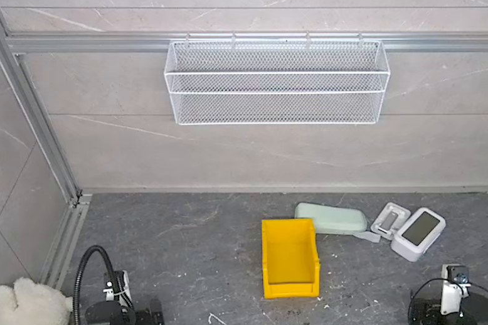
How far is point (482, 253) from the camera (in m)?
1.11
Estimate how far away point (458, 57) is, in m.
0.99
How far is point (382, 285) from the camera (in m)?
1.05
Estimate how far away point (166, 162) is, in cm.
119.3
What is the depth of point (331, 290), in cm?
103.7
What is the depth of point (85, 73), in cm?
100.9
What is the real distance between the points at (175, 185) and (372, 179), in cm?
54.2
